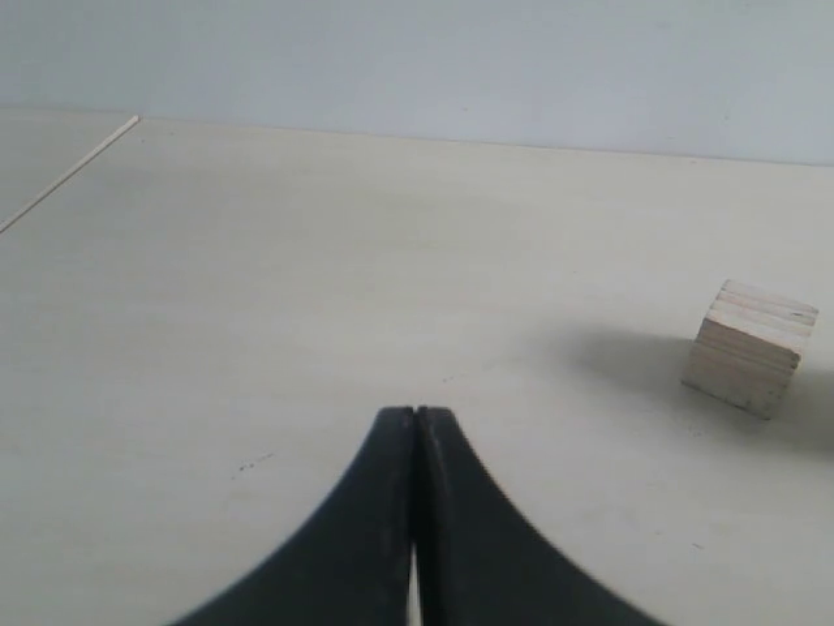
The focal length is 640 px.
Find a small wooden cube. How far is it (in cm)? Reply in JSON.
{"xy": [746, 355], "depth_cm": 35.0}
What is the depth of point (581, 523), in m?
0.30
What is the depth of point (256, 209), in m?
0.54
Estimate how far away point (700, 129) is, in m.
0.64
